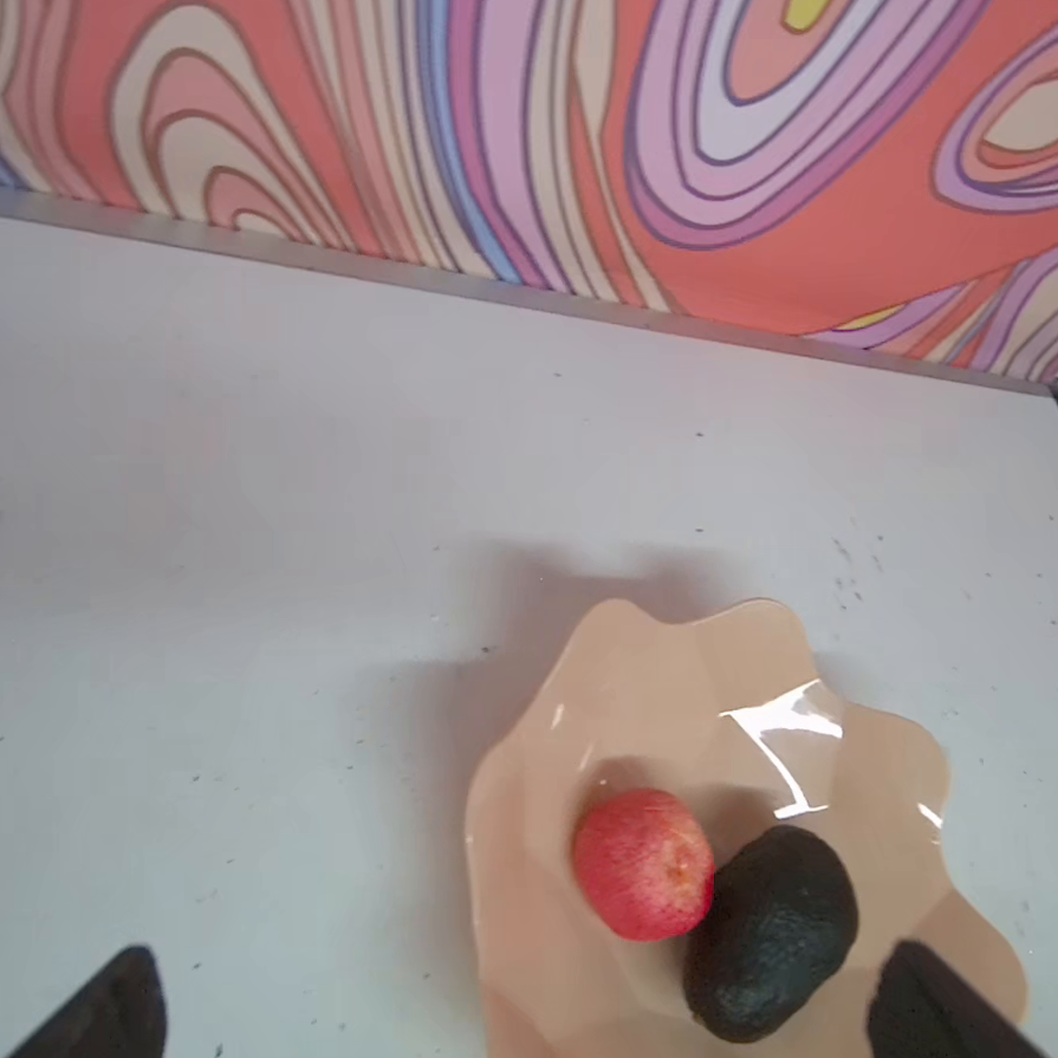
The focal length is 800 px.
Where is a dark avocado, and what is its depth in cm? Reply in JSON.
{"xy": [771, 939], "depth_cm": 31.8}
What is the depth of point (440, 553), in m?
0.41
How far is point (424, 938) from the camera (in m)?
0.33
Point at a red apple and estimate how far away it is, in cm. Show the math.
Location: (644, 861)
Edges: (574, 881), (710, 849)
Apparent span = sqrt((710 - 574)**2 + (881 - 849)**2) = 140 px
Physical span ~ 5.8 cm
Depth = focal length * physical span / apparent span = 800 * 5.8 / 140 = 33.1 cm
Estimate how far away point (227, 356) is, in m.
0.42
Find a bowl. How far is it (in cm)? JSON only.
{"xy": [674, 686], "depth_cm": 38.1}
